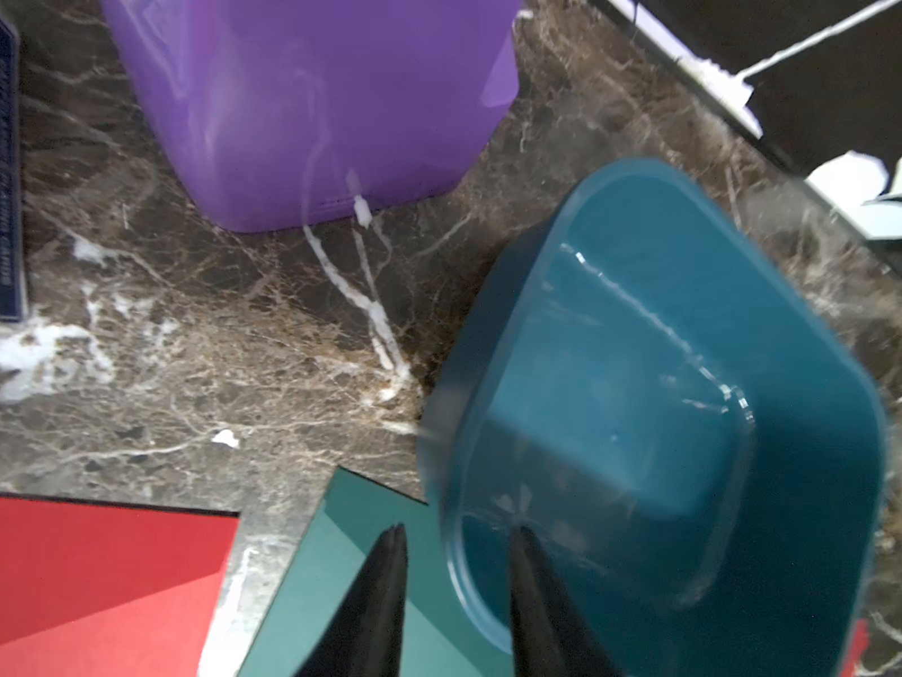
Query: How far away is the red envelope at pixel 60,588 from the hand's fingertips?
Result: Distance is 5.3in.
